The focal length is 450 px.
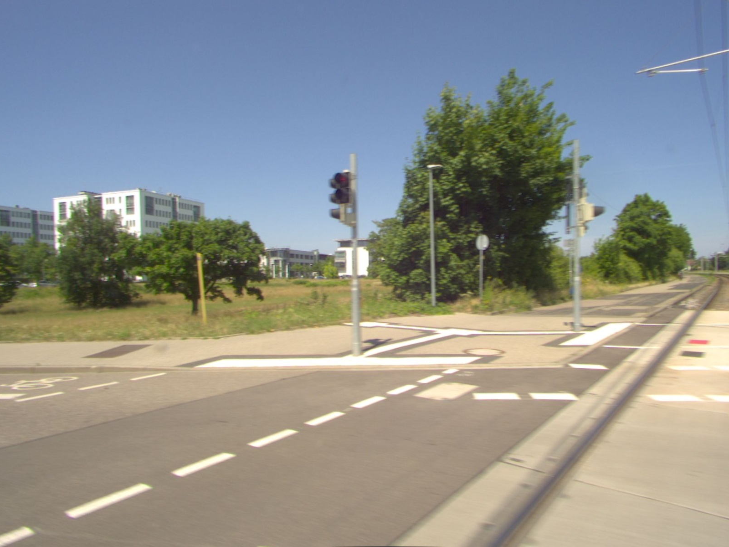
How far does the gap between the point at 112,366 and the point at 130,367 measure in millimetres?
346

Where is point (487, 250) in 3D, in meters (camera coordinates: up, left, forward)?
(1.02, -5.57, 19.97)

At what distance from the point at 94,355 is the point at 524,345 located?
8444 mm

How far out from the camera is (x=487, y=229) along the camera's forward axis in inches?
802

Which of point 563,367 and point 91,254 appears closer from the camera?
point 563,367

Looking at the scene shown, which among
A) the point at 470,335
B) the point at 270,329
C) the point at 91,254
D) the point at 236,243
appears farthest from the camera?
the point at 91,254

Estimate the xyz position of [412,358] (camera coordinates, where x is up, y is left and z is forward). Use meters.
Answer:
(-1.45, -0.85, 7.86)

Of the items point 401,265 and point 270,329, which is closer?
point 270,329

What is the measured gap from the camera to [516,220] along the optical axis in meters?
21.9

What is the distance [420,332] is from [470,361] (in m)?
3.59

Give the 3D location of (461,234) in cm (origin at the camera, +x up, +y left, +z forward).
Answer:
(157, -403, 1833)

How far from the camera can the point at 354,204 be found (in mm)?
8124

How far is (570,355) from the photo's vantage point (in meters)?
7.80

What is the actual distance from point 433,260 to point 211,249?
52.5 feet

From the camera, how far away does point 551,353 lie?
8147 millimetres

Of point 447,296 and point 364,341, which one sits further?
point 447,296

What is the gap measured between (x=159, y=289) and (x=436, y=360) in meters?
27.3

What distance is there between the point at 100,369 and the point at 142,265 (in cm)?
2491

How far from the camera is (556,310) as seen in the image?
1913 centimetres

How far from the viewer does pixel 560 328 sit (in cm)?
1186

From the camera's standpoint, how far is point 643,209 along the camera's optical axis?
53233 mm

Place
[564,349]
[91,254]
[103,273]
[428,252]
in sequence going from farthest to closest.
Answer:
[103,273]
[91,254]
[428,252]
[564,349]

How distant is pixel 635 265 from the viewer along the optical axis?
5144cm
